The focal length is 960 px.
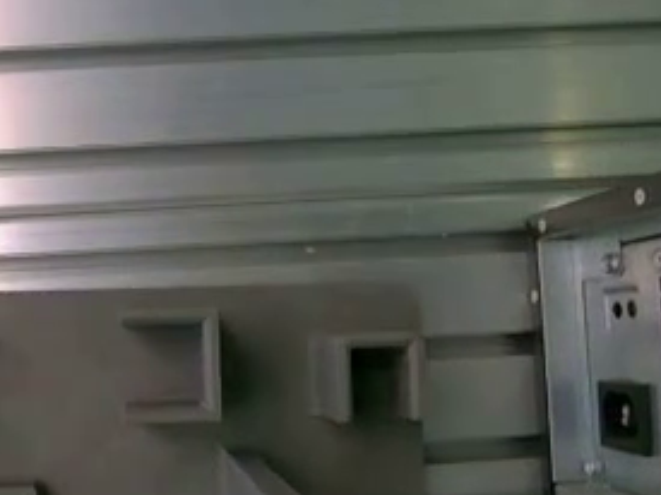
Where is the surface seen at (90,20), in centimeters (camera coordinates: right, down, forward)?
(-9.2, -8.8, 36.4)

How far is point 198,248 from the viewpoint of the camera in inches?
14.29

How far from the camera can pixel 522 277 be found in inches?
15.13

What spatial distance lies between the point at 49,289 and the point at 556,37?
0.221 metres

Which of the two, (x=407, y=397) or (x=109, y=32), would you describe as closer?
(x=407, y=397)

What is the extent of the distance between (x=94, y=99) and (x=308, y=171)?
87 millimetres

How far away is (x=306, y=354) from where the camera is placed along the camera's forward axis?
361 millimetres

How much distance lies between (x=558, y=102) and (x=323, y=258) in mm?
111

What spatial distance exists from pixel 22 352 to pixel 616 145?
242 mm

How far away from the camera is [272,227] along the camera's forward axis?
0.369 metres

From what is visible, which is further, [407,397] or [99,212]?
[99,212]

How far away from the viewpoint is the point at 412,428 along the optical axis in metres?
0.366

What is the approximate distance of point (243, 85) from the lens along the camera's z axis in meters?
0.372

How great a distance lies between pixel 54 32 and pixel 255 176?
0.314 ft

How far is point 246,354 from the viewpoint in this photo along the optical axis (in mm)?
357

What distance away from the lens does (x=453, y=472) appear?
37.2cm

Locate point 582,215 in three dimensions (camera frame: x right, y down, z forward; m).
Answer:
(0.083, -0.010, 0.338)

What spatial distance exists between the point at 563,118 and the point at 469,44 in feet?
0.153

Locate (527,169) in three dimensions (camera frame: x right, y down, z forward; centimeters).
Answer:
(7.4, -3.0, 38.9)

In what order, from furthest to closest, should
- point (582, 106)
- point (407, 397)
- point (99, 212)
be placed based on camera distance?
point (582, 106) → point (99, 212) → point (407, 397)

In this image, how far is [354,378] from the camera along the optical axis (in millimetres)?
352

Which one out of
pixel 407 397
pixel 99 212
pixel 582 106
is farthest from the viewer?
pixel 582 106
